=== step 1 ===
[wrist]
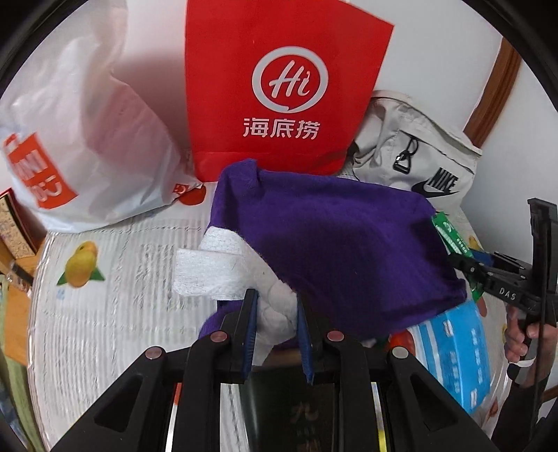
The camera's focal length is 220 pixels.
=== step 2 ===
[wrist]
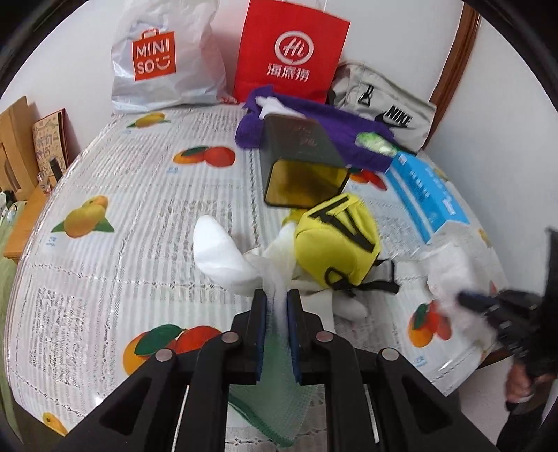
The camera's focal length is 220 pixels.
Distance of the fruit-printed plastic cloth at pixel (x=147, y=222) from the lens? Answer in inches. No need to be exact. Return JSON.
{"value_in": 7}

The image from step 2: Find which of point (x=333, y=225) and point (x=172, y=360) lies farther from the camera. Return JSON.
{"value": "point (x=333, y=225)"}

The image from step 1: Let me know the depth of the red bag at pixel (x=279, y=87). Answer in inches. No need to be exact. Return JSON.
{"value_in": 8}

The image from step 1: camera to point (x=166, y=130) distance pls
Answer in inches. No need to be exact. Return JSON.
{"value_in": 8}

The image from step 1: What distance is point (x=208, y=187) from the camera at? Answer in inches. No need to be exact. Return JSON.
{"value_in": 11}

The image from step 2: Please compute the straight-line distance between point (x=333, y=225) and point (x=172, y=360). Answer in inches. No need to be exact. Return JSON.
{"value_in": 6}

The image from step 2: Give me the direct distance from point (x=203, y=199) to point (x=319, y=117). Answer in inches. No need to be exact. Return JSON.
{"value_in": 15}

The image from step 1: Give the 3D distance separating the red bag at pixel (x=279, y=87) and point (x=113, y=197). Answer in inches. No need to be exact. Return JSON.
{"value_in": 9}

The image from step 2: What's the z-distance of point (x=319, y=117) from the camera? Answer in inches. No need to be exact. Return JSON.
{"value_in": 17}

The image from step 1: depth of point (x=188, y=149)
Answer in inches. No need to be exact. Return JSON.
{"value_in": 11}

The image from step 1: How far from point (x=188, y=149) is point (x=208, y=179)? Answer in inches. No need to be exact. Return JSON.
{"value_in": 2}

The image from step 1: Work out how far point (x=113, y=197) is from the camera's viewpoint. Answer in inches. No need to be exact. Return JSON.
{"value_in": 7}

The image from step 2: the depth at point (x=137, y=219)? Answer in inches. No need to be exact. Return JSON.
{"value_in": 7}

